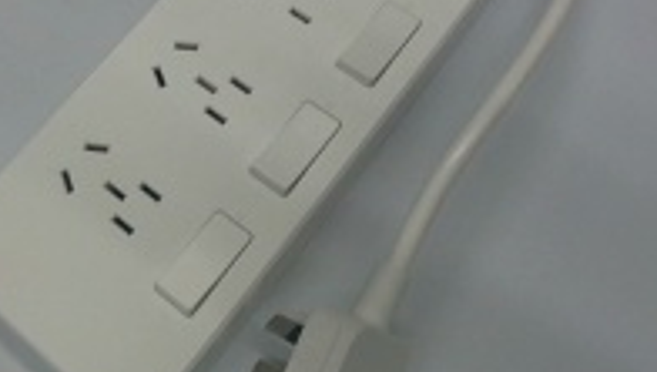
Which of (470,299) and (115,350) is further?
(470,299)

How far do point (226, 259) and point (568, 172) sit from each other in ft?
0.377

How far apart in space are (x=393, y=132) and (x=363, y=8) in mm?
43

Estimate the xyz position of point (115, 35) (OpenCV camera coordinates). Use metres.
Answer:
(-0.079, -0.056, 0.260)

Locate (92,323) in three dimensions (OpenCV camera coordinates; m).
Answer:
(-0.067, 0.039, 0.204)

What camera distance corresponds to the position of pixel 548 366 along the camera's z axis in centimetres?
22.8

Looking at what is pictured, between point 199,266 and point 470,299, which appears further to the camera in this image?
point 470,299

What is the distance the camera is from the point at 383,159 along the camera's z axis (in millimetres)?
247

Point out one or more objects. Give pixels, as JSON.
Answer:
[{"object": "white cord", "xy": [527, 65]}]

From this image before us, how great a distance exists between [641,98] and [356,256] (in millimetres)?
110

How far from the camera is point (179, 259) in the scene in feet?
0.686

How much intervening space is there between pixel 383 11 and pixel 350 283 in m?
0.087

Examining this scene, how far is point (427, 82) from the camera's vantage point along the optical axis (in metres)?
0.251

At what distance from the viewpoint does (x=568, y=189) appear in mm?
244

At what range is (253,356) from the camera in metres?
0.227

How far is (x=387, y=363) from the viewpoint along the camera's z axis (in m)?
0.205

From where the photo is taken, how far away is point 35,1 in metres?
0.264
